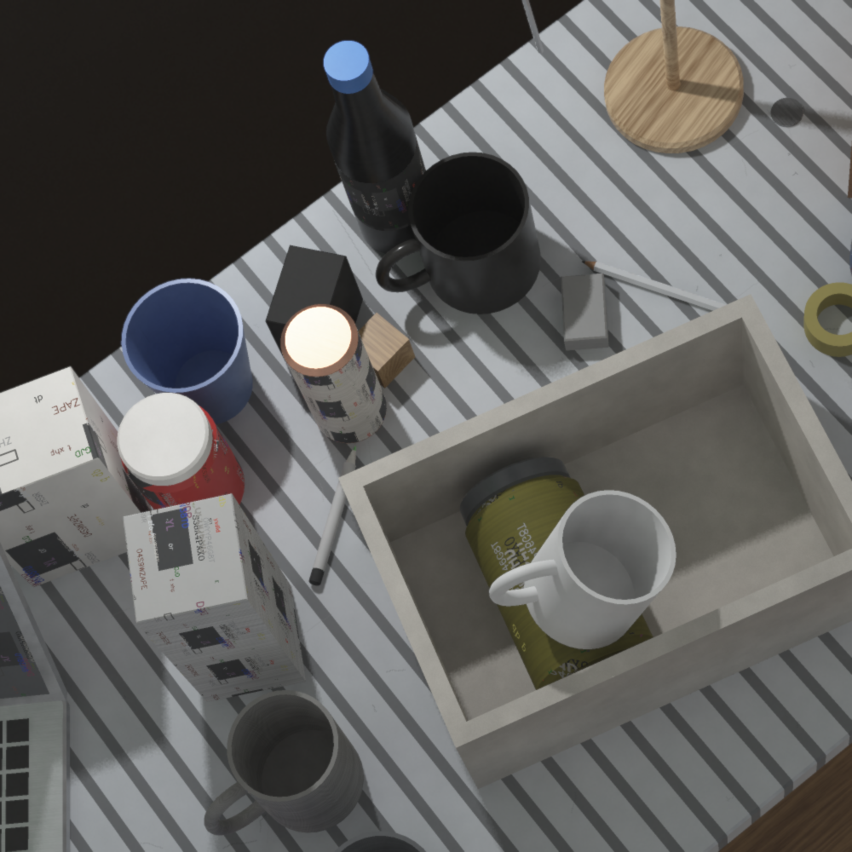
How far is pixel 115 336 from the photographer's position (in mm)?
2363

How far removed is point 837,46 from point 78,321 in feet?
2.98

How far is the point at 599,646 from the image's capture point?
1457 millimetres

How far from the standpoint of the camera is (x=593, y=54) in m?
1.72

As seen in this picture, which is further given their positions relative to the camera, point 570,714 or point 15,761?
point 15,761

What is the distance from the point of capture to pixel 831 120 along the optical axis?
1676mm

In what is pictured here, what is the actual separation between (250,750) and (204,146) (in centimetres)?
84.9

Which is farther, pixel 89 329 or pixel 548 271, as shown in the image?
pixel 89 329

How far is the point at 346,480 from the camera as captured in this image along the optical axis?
1.50 meters

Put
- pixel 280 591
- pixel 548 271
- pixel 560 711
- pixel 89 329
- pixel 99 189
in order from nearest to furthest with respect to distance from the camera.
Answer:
pixel 560 711 < pixel 280 591 < pixel 548 271 < pixel 99 189 < pixel 89 329

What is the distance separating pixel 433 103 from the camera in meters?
2.42

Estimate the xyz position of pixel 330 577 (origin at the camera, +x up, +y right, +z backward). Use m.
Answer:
(-0.107, -0.068, -1.599)

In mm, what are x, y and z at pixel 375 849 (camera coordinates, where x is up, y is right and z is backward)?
(-274, -33, -1464)

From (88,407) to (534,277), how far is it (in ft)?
1.15

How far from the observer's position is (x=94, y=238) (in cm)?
219.6

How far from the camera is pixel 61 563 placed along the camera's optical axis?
1606mm

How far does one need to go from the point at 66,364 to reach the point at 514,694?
938mm
